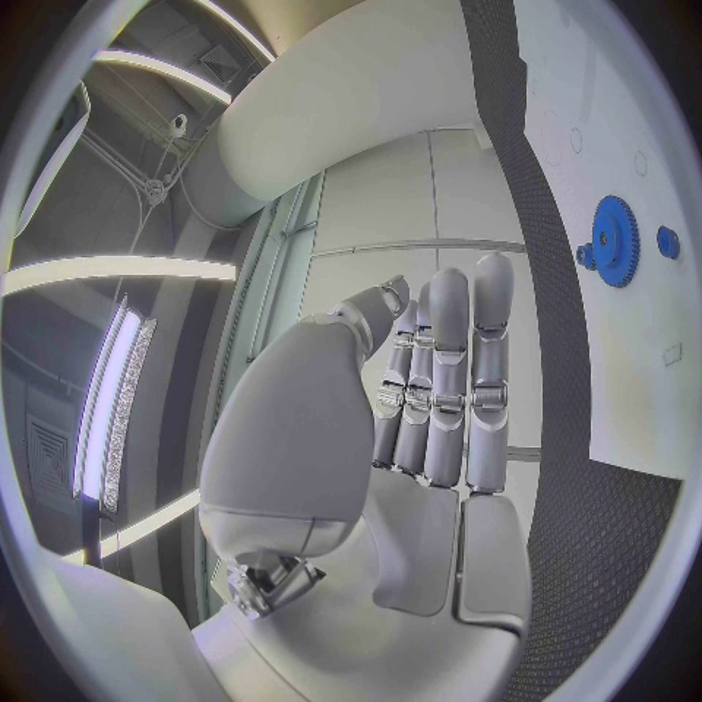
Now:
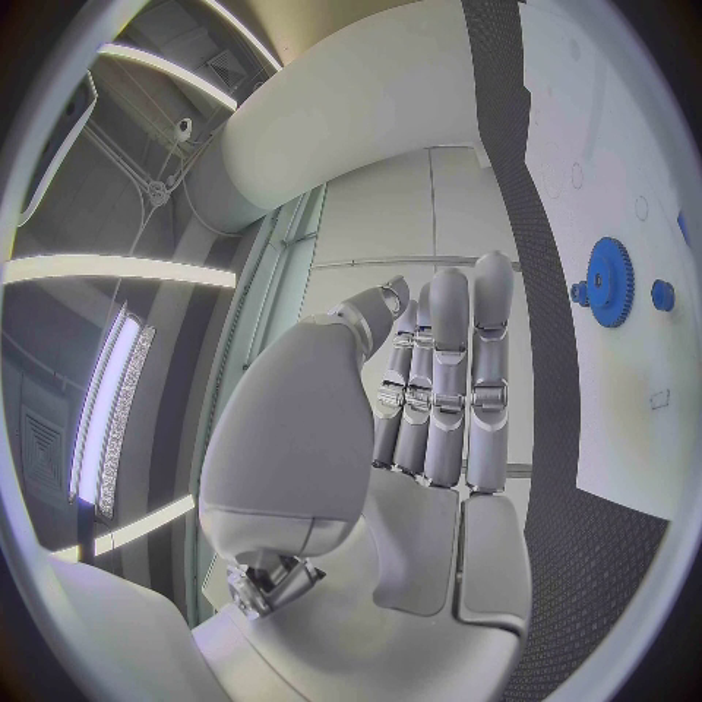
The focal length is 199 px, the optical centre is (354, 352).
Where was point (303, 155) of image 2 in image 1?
[300, 144]
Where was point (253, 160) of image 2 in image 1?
[250, 151]
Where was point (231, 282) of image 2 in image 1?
[232, 275]
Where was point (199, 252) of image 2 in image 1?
[199, 247]
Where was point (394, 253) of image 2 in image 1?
[395, 238]
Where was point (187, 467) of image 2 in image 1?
[194, 462]
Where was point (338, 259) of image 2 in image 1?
[339, 246]
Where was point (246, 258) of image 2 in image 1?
[246, 250]
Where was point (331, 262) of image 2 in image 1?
[332, 250]
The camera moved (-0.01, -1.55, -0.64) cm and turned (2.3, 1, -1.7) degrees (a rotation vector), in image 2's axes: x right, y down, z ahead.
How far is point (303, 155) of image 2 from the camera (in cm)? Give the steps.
Match in image 1: (300, 144)
Lens distortion: too large to triangulate
Depth by eye ≈ 103.1 cm
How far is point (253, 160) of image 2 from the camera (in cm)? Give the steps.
Match in image 1: (250, 151)
Lens distortion: too large to triangulate
Depth by eye ≈ 102.3 cm
